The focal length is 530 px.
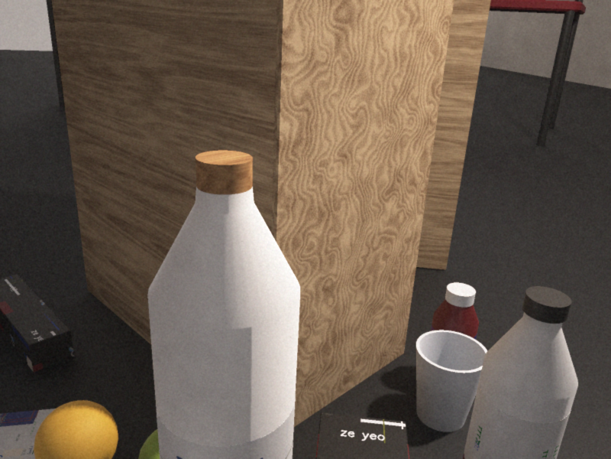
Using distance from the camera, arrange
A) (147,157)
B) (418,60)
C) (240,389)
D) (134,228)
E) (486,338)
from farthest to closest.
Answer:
(486,338), (134,228), (147,157), (418,60), (240,389)

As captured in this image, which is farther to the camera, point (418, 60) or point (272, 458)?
point (418, 60)

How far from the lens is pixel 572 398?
0.374m

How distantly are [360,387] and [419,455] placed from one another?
10.7 centimetres

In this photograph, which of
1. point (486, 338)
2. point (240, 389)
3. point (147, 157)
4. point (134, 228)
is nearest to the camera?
point (240, 389)

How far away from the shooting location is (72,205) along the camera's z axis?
107.2cm

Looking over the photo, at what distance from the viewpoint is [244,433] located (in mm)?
298

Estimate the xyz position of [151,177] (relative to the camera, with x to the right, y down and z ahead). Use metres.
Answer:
(-0.159, -0.054, 0.543)

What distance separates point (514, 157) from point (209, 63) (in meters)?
1.425

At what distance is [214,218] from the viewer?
0.274m

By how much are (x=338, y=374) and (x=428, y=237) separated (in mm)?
367

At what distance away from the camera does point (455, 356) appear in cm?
55.7

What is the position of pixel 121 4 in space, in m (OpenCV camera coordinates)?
(-0.177, -0.215, 0.505)

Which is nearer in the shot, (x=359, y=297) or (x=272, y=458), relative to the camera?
(x=272, y=458)

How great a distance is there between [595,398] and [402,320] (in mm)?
229

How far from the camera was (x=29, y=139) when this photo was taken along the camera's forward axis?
1.558 metres

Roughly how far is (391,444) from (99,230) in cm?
45.2

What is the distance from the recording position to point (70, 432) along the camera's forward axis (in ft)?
1.399

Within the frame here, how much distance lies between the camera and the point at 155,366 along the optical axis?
303mm

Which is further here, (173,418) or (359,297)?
(359,297)

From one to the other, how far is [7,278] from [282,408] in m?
0.553

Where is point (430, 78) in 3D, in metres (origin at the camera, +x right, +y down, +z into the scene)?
(0.122, -0.147, 0.512)

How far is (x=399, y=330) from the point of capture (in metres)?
0.627
